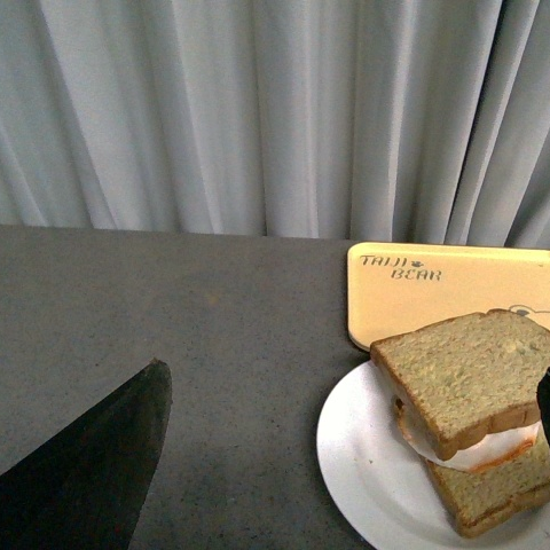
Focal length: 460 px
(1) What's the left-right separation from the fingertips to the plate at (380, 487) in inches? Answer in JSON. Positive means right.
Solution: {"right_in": 1.8}
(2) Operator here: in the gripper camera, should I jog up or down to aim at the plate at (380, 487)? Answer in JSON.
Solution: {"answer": "down"}
